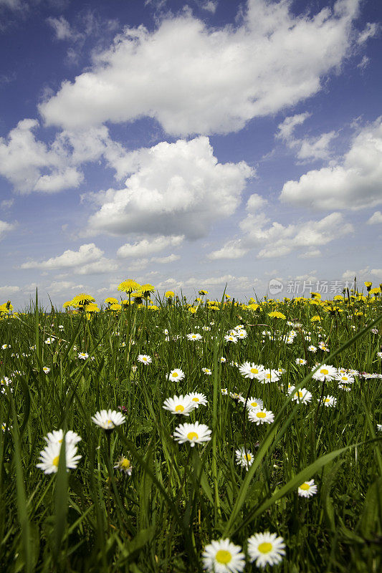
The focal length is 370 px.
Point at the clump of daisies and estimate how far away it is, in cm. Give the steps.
Pixel: (56, 451)
Opposite edges: (42, 470), (75, 432)
Apparent span = sqrt((75 - 42)^2 + (470 - 432)^2) = 50 px
Actual span ≈ 3.2 cm
Distance = focal length * actual span / apparent span = 370 * 3.2 / 50 = 23.7 cm
